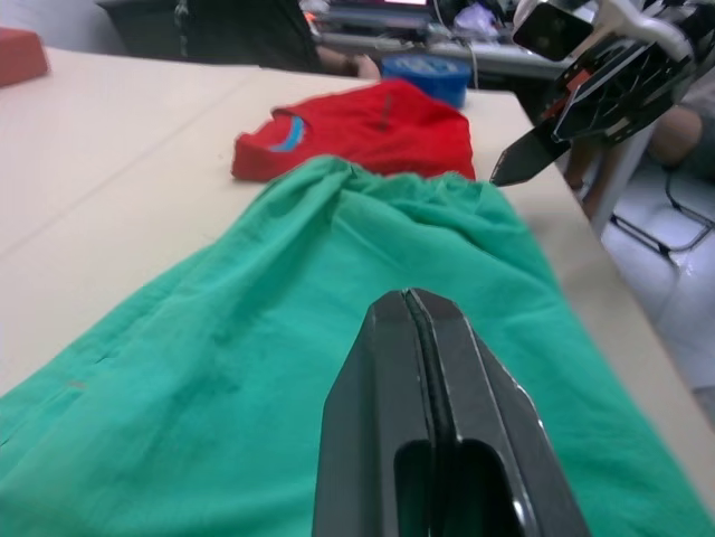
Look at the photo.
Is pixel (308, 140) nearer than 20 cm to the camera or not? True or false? false
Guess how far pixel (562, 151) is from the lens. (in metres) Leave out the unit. 0.292
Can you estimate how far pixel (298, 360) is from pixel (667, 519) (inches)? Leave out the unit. 5.3
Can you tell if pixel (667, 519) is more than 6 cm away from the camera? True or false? true
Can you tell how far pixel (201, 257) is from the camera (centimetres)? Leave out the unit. 25.0
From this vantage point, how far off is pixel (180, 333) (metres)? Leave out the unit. 0.170
